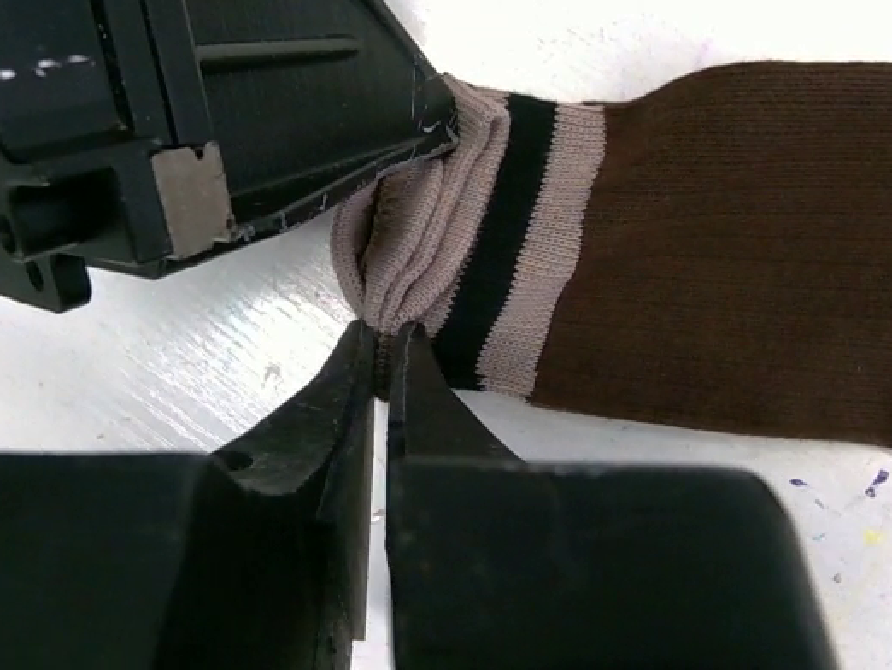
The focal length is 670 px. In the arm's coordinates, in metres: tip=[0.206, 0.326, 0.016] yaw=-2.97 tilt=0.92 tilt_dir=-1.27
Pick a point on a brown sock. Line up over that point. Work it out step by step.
Brown sock: at (711, 252)
Spot straight below the gripper: (393, 337)
Offset right in the image ≈ 0.069 m
Offset up in the image ≈ 0.019 m
Image right, in the arm's axes = (cos(yaw), sin(yaw)) = (cos(-2.97), sin(-2.97)) = (-0.985, -0.171)
Image up, in the arm's axes = (-sin(yaw), cos(yaw)) = (0.171, -0.985)
Move = offset right × image right + offset up × image up = 0.069 × (-0.985, -0.171) + 0.019 × (0.171, -0.985) = (-0.065, -0.031) m
Goal = tip + move = (0.206, 0.326) + (-0.065, -0.031) = (0.141, 0.295) m
Length of the move = √((-0.065)² + (-0.031)²) = 0.072 m
Lined up before moving (within 0.02 m)? 0.072 ≥ 0.02, so no
